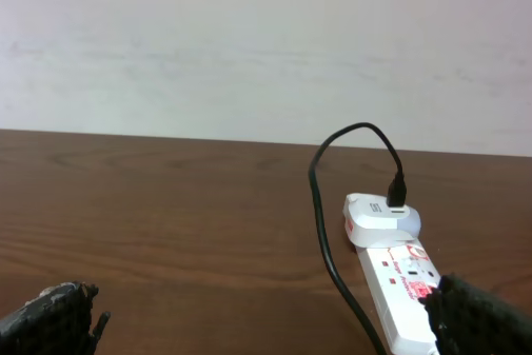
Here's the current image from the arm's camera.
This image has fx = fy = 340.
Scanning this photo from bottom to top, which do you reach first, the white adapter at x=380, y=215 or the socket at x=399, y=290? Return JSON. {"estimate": "the socket"}
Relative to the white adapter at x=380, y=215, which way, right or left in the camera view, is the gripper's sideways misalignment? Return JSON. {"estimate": "left"}
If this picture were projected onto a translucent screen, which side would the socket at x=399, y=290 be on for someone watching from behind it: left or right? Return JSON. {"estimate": "left"}
